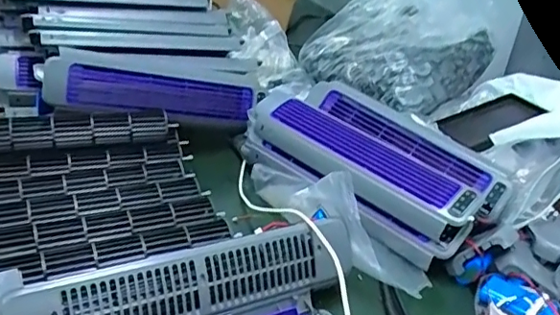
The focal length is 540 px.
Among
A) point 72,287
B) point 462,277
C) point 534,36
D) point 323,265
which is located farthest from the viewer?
point 534,36

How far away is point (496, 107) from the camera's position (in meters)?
0.78

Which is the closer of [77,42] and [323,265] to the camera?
[323,265]

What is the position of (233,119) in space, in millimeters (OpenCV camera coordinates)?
(-64, -52, 738)

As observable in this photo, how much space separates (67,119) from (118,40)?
134mm

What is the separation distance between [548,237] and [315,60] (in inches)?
17.04

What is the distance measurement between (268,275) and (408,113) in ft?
1.18

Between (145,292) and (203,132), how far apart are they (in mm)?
324

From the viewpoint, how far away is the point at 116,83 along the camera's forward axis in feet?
2.07

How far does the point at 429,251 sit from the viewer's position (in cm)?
55.9

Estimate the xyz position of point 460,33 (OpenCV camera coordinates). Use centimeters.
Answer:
(27.8, -19.1, 82.5)

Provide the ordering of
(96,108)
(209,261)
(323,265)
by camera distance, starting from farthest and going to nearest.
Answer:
(96,108) > (323,265) > (209,261)

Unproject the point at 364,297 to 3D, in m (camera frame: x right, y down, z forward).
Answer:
(0.086, 0.141, 0.540)

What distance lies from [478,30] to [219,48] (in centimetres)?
40.2

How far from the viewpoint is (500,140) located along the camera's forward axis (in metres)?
0.69

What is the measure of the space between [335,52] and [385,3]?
10.6 centimetres

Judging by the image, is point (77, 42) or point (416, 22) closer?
point (77, 42)

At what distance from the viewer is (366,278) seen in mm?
549

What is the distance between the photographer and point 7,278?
1.327ft

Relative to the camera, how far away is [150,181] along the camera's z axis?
61.6 centimetres

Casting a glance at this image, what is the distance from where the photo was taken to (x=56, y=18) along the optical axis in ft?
2.19

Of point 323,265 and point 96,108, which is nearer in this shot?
point 323,265

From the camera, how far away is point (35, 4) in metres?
0.67
